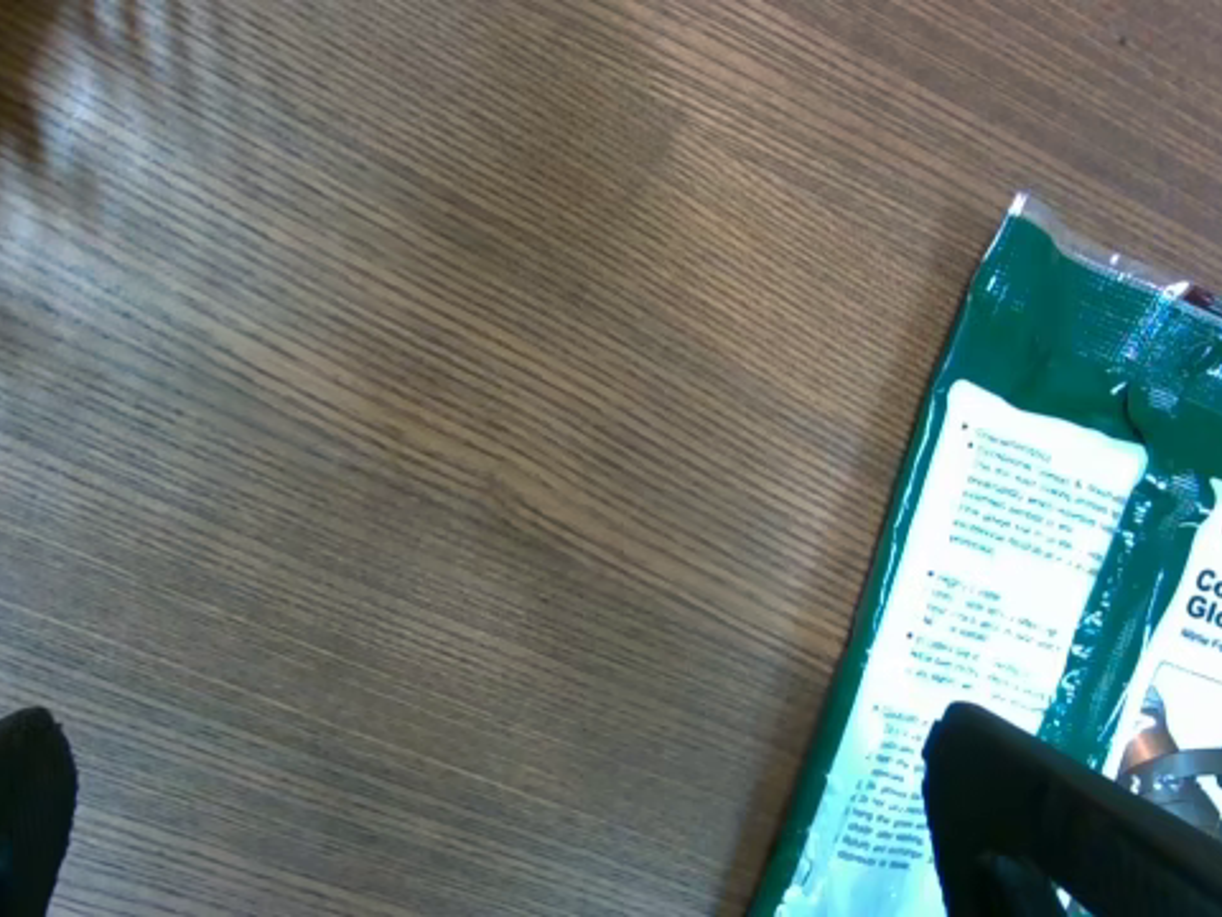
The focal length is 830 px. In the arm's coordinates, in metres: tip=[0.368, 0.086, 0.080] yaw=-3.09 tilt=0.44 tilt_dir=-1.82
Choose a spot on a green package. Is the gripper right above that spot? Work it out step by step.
Green package: pixel (1088, 599)
Where the gripper would land: (442, 592)
Offset right in the image: about 0.159 m
Offset up in the image: about -0.003 m
Image right, in the arm's axes = (cos(yaw), sin(yaw)) = (cos(-3.09), sin(-3.09)) = (-0.999, -0.052)
Image up, in the arm's axes = (-sin(yaw), cos(yaw)) = (0.052, -0.999)
Move = offset right * image right + offset up * image up = 0.159 * (-0.999, -0.052) + (-0.003) * (0.052, -0.999) = (-0.159, -0.005) m
Goal = tip + move = (0.368, 0.086) + (-0.159, -0.005) = (0.209, 0.081) m
Distance to move = sqrt((-0.159)^2 + (-0.005)^2) = 0.159 m
Lined up (within 0.02 m)? 0.159 >= 0.02, so no
